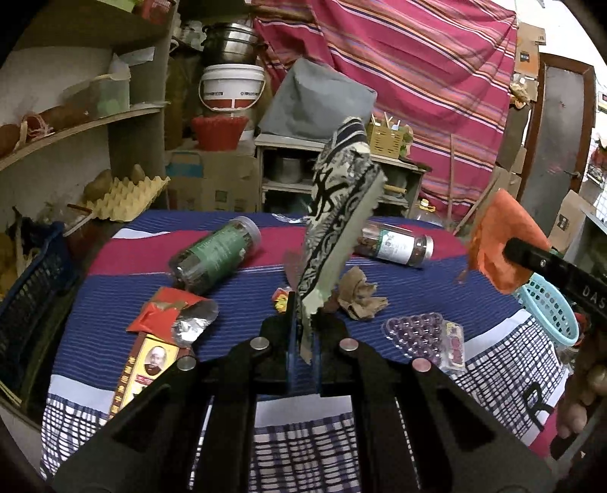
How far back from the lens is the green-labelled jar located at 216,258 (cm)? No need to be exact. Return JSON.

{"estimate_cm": 26}

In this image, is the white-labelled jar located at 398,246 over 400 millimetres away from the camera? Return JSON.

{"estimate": false}

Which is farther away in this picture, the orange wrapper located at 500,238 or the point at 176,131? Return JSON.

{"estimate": "point at 176,131"}

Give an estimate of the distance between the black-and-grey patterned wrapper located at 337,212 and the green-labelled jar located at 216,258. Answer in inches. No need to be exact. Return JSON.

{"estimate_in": 8}

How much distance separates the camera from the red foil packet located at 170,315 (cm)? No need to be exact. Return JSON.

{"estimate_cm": 18}

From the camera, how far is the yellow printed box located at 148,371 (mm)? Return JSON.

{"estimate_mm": 151}

